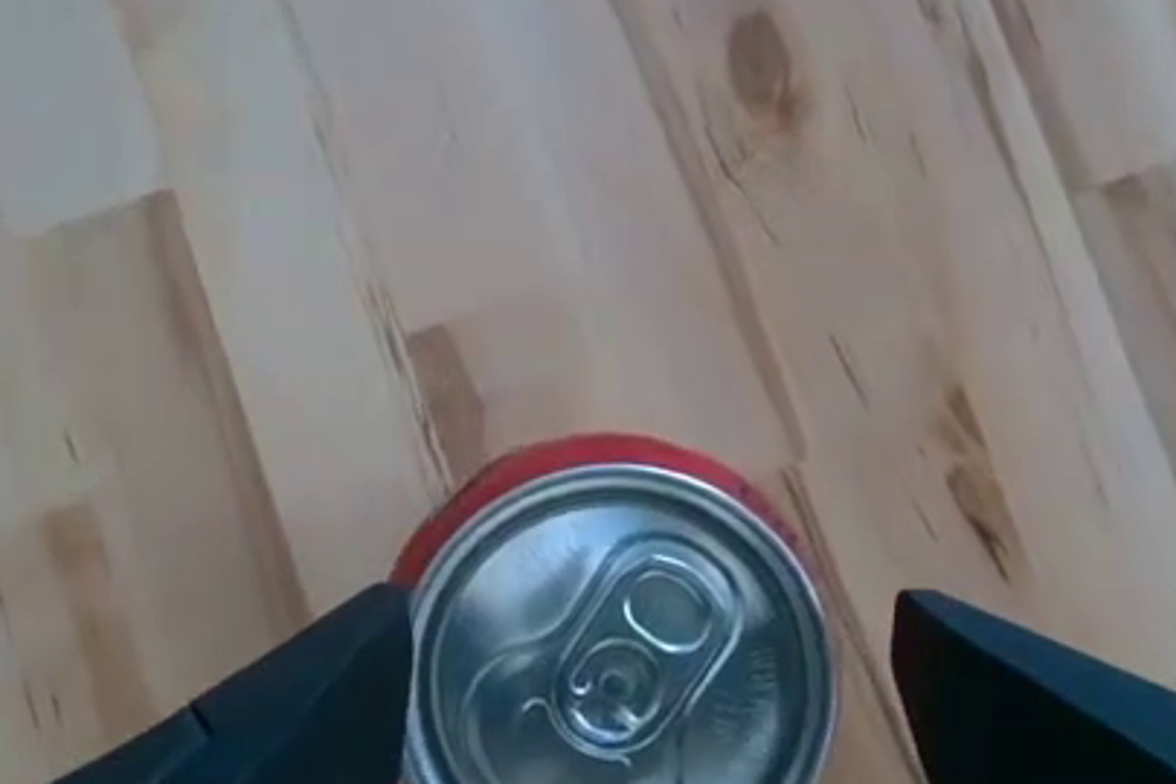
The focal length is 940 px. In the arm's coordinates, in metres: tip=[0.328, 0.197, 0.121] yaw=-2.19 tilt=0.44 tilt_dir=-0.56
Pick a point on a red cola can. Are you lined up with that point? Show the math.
Red cola can: pixel (617, 675)
Spot straight below the gripper: (674, 620)
Offset right in the image: about -0.006 m
Offset up in the image: about -0.007 m
Image right, in the arm's axes = (cos(yaw), sin(yaw)) = (cos(-2.19), sin(-2.19)) = (-0.580, -0.814)
Image up, in the arm's axes = (-sin(yaw), cos(yaw)) = (0.814, -0.580)
Move = offset right * image right + offset up * image up = -0.006 * (-0.580, -0.814) + (-0.007) * (0.814, -0.580) = (-0.002, 0.009) m
Goal = tip + move = (0.328, 0.197) + (-0.002, 0.009) = (0.326, 0.206) m
Distance to move = sqrt((-0.002)^2 + 0.009^2) = 0.009 m
Lined up (within 0.02 m)? 0.009 < 0.02, so yes
